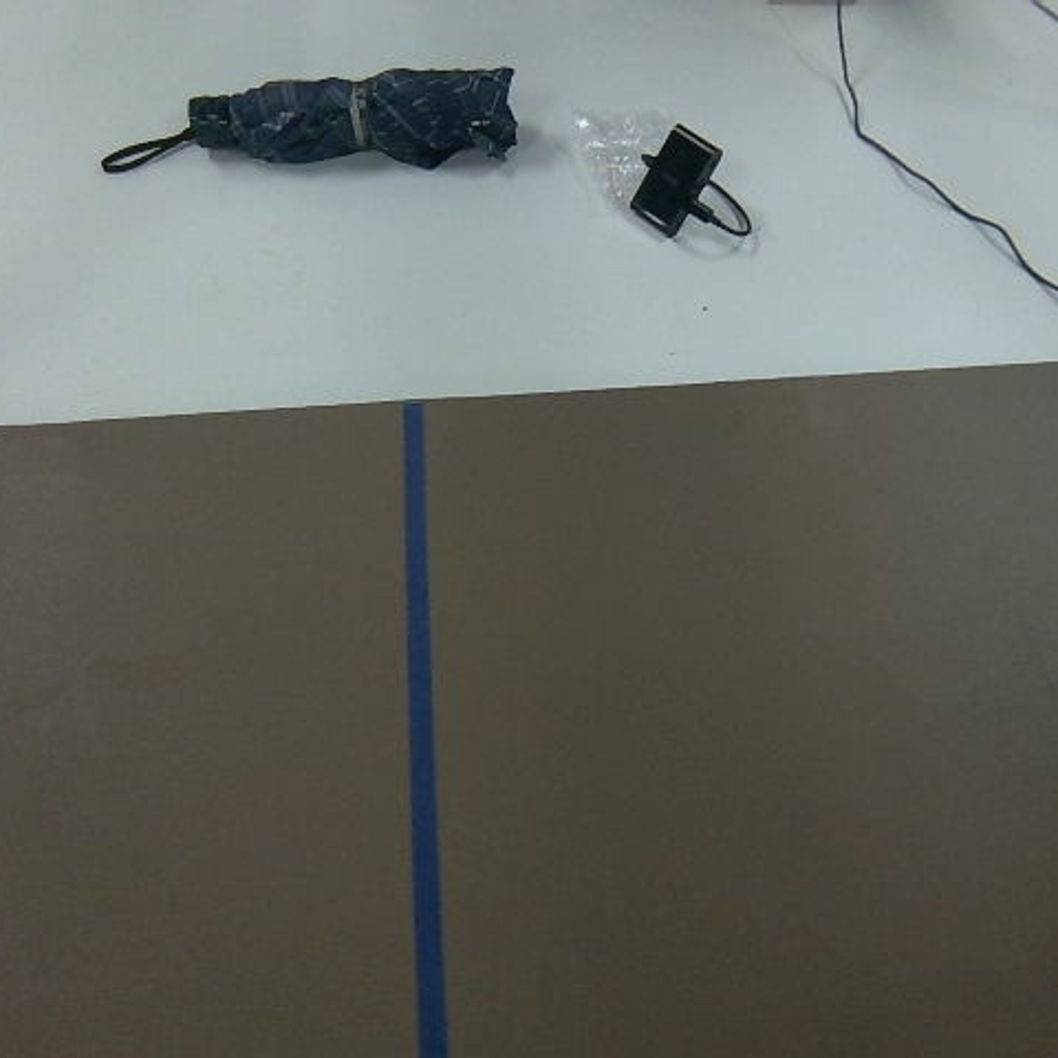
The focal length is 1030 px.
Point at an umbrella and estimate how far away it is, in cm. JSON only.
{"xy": [415, 115], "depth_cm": 78.4}
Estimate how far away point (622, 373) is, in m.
0.69
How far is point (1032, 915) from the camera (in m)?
0.41
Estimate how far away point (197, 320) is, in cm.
69.0
